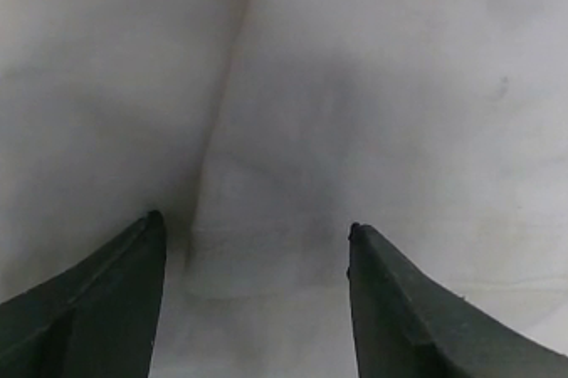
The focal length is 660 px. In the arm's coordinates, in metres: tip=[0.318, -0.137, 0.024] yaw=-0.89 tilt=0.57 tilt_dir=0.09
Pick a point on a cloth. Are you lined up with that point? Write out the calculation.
Cloth: pixel (479, 2)
Going straight down, the gripper lands at: (248, 224)
Offset right in the picture ≈ 0.054 m
Offset up in the picture ≈ 0.049 m
Picture right, in the arm's axes = (cos(yaw), sin(yaw)) = (cos(-0.89), sin(-0.89)) = (0.629, -0.777)
Picture up, in the arm's axes = (-sin(yaw), cos(yaw)) = (0.777, 0.629)
Move = offset right · picture right + offset up · picture up = 0.054 · (0.629, -0.777) + 0.049 · (0.777, 0.629) = (0.072, -0.011) m
New position = tip + move = (0.318, -0.137) + (0.072, -0.011) = (0.390, -0.148) m
Length of the move = √(0.072² + (-0.011)²) = 0.073 m
Lined up (within 0.02 m)? 0.073 ≥ 0.02, so no
